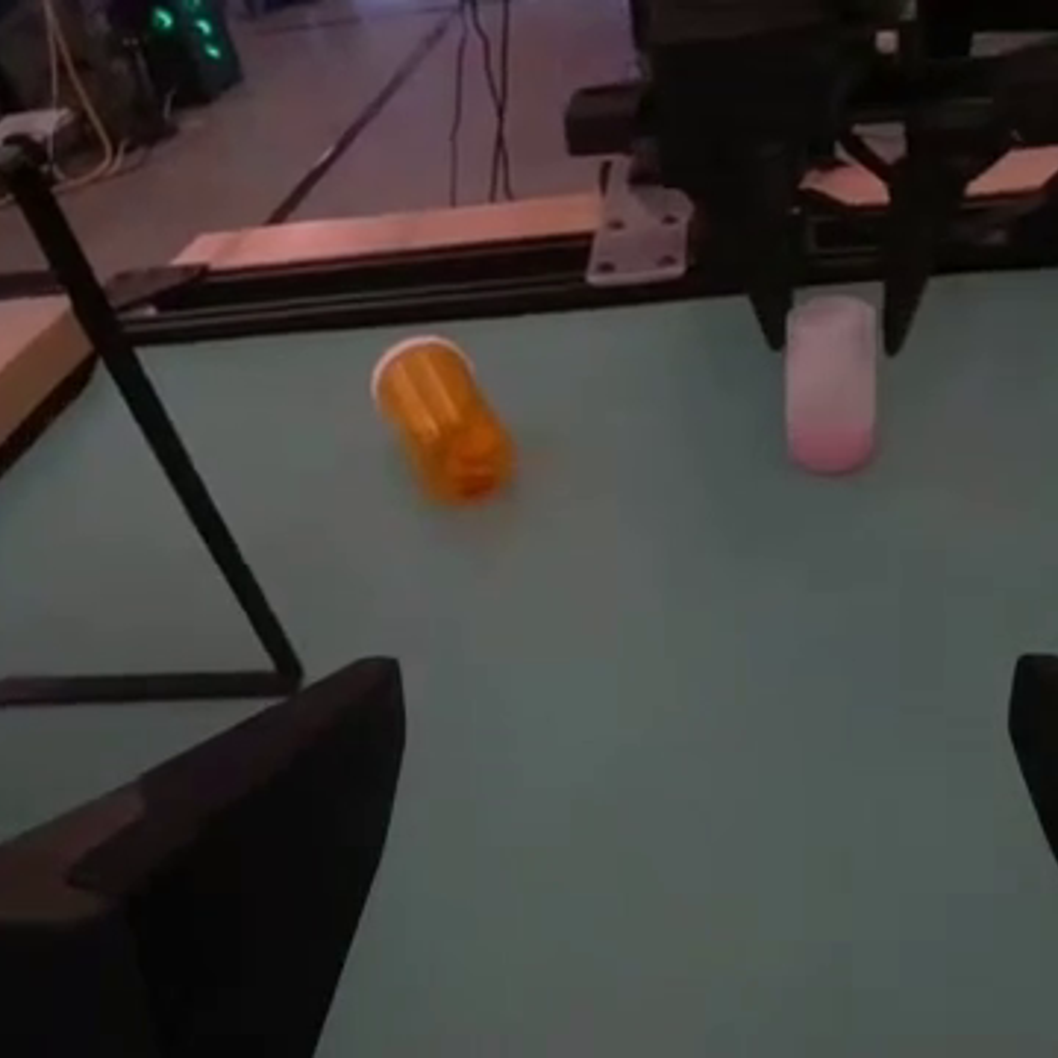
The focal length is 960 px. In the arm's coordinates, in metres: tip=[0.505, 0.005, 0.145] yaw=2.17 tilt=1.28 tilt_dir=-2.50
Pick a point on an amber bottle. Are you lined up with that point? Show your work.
Amber bottle: pixel (445, 418)
Where the gripper would land if lowered vertically: below the picture
Gap right in the picture: about -0.096 m
Gap up in the picture: about 0.250 m
Picture right, in the arm's axes = (cos(yaw), sin(yaw)) = (cos(2.17), sin(2.17)) = (-0.564, 0.826)
Picture up, in the arm's axes = (-sin(yaw), cos(yaw)) = (-0.826, -0.564)
Move = gap right * picture right + gap up * picture up = -0.096 * (-0.564, 0.826) + 0.250 * (-0.826, -0.564) = (-0.152, -0.220) m
Target = tip + move = (0.505, 0.005) + (-0.152, -0.220) = (0.353, -0.215) m
Distance to move = sqrt((-0.152)^2 + (-0.220)^2) = 0.267 m
Lined up (within 0.02 m)? 0.267 >= 0.02, so no
